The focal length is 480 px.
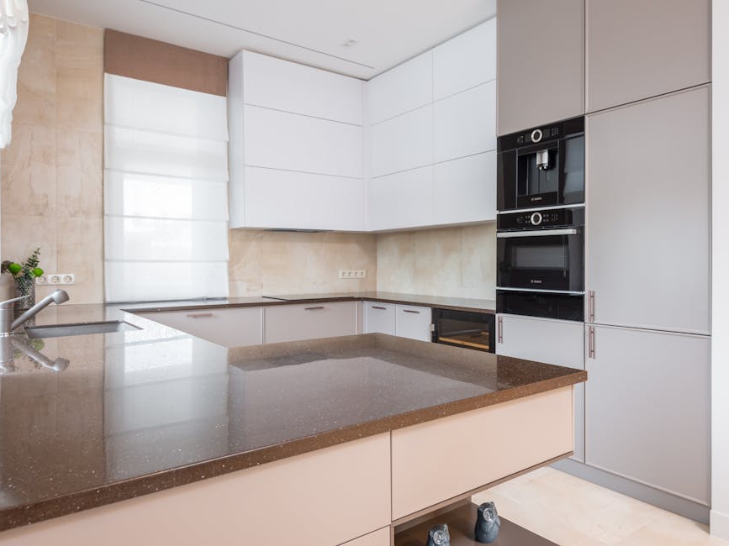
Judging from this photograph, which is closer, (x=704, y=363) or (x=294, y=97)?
(x=704, y=363)

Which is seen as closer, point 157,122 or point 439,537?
point 439,537

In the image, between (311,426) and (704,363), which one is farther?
(704,363)

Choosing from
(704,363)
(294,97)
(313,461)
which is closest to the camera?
(313,461)

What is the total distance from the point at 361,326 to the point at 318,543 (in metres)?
3.26

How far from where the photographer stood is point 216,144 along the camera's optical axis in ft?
12.5

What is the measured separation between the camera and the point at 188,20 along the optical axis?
10.7 ft

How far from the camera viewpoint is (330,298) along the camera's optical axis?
3855 millimetres

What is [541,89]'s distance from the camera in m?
2.69

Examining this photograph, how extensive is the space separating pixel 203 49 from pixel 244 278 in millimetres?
1802

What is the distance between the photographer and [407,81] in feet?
12.7

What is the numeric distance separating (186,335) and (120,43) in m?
2.70

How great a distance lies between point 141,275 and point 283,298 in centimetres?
104

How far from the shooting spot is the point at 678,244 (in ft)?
7.08

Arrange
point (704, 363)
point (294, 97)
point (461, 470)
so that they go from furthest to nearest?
point (294, 97), point (704, 363), point (461, 470)

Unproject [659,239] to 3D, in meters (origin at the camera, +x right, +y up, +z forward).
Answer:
(1.36, 0.15, 2.23)

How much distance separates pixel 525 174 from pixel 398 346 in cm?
170

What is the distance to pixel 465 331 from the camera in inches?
126

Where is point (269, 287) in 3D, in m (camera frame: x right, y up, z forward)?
(-0.82, -0.13, 4.18)

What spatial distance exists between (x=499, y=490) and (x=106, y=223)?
3.02 metres

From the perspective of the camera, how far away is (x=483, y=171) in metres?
3.24

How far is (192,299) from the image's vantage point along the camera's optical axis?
12.3 feet

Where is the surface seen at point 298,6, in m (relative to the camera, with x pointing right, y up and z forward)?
(-0.42, 1.70, 3.08)
